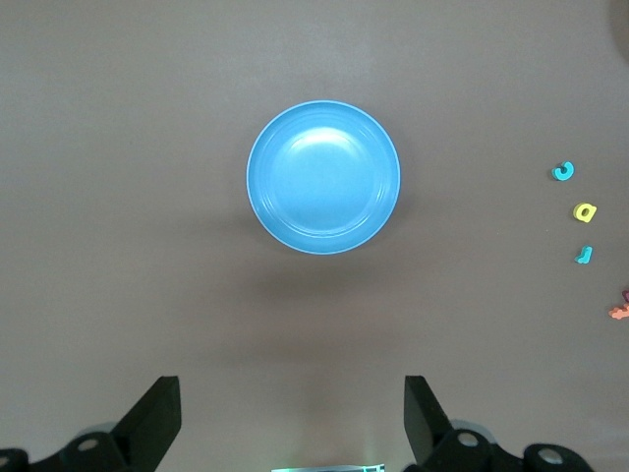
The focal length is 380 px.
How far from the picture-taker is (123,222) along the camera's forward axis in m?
0.52

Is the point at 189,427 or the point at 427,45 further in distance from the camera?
the point at 189,427

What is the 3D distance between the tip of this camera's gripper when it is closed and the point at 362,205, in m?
0.37

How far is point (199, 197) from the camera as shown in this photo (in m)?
0.52

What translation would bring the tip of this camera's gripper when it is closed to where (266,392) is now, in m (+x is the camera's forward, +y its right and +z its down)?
(0.438, -0.070, 0.179)

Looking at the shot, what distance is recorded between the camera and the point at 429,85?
1.579ft

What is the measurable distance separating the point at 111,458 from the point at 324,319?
47.8 centimetres

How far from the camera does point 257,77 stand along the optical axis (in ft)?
1.56

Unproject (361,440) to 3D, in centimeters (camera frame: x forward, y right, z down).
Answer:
(63.1, 7.3, 33.3)

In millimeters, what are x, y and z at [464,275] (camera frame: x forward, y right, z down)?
(553, 214, 52)

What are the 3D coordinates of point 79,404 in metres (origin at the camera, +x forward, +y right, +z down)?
(0.603, -0.381, 0.263)

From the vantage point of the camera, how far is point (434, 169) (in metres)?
0.51

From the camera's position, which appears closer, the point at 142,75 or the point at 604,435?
the point at 142,75

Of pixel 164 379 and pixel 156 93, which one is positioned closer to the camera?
pixel 164 379

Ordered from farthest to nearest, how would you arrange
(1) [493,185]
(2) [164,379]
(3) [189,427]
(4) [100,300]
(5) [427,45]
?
(3) [189,427] → (4) [100,300] → (1) [493,185] → (5) [427,45] → (2) [164,379]

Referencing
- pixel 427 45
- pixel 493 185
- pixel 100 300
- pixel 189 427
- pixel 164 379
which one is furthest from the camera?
pixel 189 427

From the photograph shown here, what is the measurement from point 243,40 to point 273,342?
41.6 cm

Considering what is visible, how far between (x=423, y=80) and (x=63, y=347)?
0.64 metres

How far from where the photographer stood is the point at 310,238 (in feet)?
1.70

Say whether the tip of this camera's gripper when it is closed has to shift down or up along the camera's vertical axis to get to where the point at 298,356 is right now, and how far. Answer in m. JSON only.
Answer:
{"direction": "down", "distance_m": 0.116}

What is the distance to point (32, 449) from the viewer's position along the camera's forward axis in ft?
2.05

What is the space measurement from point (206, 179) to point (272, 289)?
7.07 inches

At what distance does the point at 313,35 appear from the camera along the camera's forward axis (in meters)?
0.46

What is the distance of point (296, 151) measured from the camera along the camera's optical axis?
0.50 meters

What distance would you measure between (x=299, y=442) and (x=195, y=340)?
0.25 m

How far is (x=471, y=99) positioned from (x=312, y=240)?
275mm

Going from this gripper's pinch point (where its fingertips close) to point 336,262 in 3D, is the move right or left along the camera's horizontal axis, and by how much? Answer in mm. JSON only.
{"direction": "right", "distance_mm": 37}
